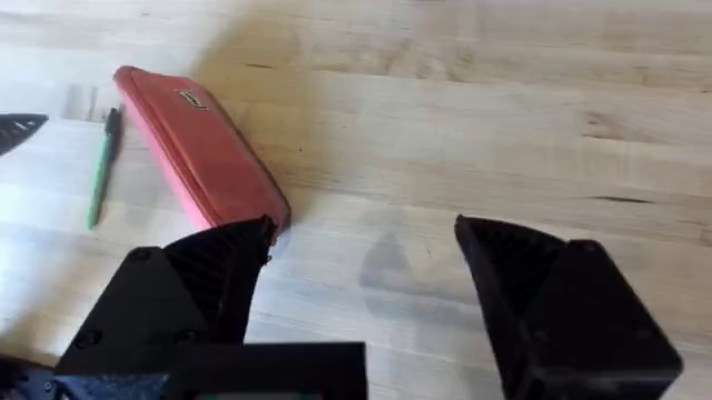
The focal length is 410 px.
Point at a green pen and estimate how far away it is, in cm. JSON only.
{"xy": [112, 128], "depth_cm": 49.3}
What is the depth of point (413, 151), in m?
0.43
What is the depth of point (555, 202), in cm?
40.2
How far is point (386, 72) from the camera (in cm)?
44.9
